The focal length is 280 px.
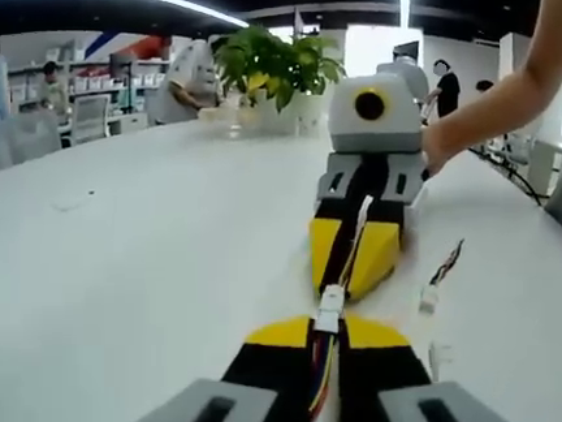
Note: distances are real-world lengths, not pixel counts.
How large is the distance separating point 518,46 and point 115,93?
7004 millimetres

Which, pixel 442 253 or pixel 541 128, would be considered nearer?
pixel 442 253

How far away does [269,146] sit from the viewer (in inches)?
22.87

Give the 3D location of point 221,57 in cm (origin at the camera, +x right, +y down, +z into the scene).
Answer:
(-19.1, -43.6, 70.0)

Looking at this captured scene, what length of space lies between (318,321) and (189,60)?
1659mm

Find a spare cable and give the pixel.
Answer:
[440,272]

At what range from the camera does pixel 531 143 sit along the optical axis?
227.9cm

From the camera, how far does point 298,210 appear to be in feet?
0.879

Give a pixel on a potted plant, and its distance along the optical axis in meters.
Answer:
(275, 68), 0.630 meters

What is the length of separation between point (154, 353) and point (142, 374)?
0.014 meters

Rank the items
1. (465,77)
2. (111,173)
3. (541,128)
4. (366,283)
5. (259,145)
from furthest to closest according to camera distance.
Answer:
(465,77)
(541,128)
(259,145)
(111,173)
(366,283)

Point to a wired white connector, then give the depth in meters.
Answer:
(329,306), 0.130 meters

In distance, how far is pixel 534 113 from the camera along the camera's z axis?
23.1cm

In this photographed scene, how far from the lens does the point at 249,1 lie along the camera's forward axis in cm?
429.5

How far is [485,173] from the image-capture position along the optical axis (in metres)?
0.410

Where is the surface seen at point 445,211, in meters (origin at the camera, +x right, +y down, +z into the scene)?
(0.175, 0.003, 0.256)

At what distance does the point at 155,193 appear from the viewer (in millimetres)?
317

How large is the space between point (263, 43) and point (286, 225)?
58.7cm

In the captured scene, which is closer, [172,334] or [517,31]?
[172,334]

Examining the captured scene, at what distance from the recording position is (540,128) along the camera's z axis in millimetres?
2387
